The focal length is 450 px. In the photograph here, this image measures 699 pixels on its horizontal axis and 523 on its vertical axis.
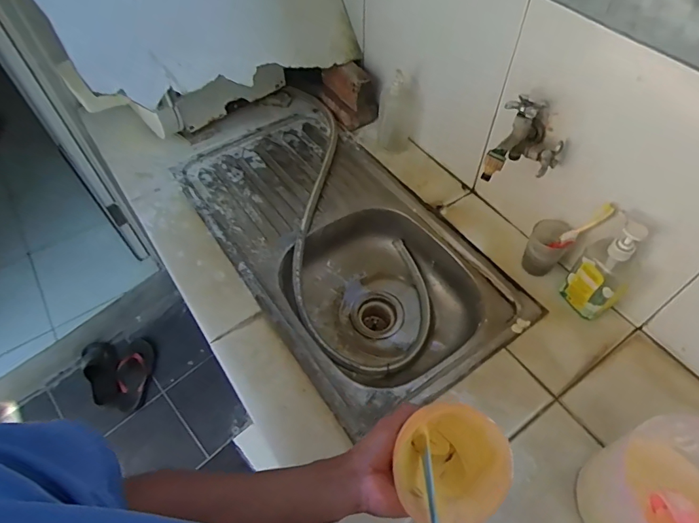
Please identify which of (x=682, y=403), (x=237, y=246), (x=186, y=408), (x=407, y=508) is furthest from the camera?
(x=186, y=408)

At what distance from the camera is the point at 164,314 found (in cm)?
171.1

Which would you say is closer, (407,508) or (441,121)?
(407,508)

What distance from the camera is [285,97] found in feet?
3.593

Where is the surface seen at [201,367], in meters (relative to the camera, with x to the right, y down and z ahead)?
(-0.538, 0.386, 1.615)

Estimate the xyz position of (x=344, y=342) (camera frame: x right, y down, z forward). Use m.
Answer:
(-0.010, 0.158, 0.869)

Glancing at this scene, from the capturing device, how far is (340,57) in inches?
39.56

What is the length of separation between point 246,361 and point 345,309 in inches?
10.18

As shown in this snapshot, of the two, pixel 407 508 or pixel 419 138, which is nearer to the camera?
pixel 407 508

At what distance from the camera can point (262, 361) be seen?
28.58 inches

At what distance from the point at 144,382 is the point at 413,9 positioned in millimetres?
1434

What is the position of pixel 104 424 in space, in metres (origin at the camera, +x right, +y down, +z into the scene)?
(-0.813, 0.542, 1.478)

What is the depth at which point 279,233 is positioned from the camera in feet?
2.862

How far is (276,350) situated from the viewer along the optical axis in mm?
732

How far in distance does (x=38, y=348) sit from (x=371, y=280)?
1.333m

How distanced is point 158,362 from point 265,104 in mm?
1023

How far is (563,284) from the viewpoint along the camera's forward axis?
0.780 m

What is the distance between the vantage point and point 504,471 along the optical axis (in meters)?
0.443

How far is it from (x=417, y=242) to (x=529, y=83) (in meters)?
0.367

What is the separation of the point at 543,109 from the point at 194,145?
2.401 feet

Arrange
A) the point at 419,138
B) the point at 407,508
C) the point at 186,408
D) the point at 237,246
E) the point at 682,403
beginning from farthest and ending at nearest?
the point at 186,408 → the point at 419,138 → the point at 237,246 → the point at 682,403 → the point at 407,508

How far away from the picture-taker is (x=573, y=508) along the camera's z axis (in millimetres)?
588

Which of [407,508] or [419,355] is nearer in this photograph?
[407,508]
